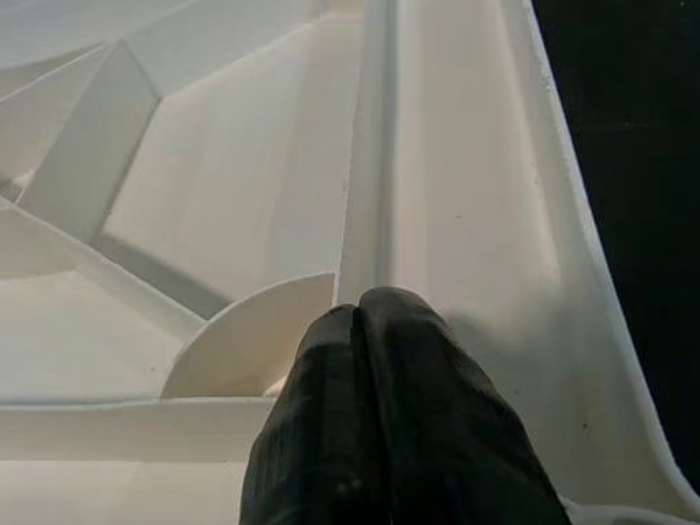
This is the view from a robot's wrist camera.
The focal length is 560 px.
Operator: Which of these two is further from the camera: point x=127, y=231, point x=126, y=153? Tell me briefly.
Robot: When point x=127, y=231 and point x=126, y=153 are compared by camera distance, the farther is point x=126, y=153.
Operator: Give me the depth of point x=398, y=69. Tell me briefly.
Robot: The distance from the camera to point x=398, y=69 is 7.7 inches.
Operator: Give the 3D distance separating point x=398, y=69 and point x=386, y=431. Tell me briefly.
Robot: A straight line from point x=398, y=69 to point x=386, y=431 would be 6.2 inches long.
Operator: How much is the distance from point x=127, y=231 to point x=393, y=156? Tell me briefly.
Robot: The 3D distance between point x=127, y=231 and point x=393, y=156 comes to 3.6 inches.
